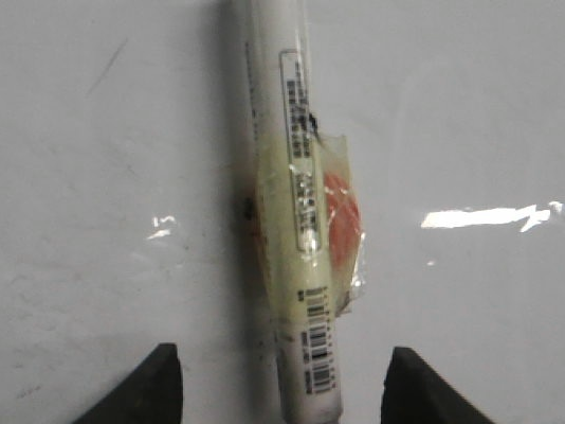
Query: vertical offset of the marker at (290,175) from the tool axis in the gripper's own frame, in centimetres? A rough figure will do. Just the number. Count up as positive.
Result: 4
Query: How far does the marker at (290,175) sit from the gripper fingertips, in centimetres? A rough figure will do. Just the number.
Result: 5
